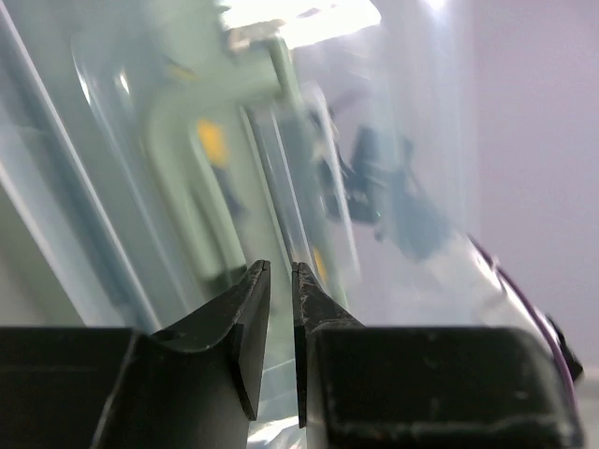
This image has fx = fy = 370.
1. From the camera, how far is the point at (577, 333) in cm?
~51.8 cm
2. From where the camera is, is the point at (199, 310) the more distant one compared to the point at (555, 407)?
yes
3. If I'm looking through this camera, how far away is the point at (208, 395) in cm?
~5.8 cm
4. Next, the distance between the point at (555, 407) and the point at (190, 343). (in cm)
~5.7 cm
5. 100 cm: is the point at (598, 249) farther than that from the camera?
no
